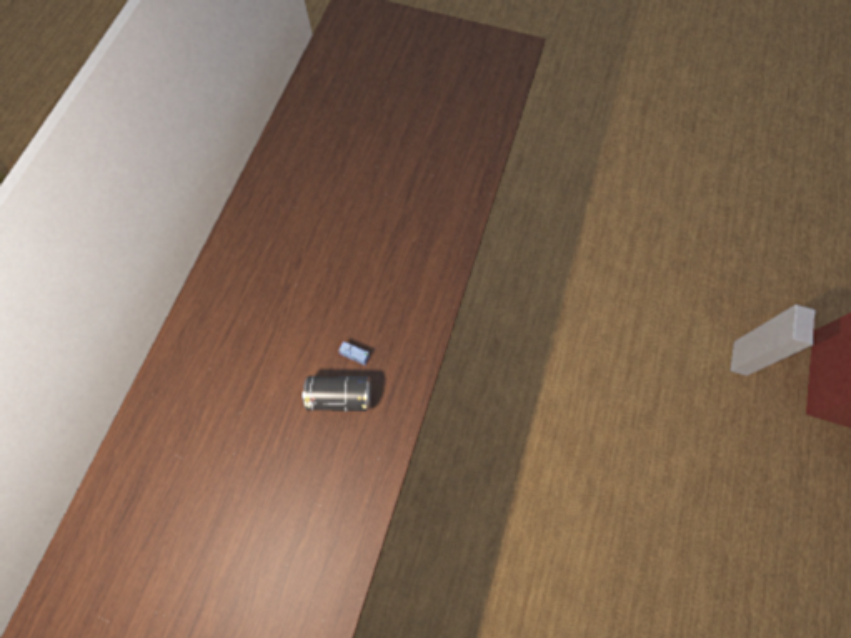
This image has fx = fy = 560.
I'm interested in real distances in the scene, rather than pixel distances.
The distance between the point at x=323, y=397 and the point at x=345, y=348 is 11.4 centimetres.
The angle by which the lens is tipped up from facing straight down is 21°.
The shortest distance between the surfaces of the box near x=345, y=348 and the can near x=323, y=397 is 3.3 centimetres.
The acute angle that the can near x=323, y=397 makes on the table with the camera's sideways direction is 1°.
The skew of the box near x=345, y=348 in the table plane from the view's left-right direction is 24°.
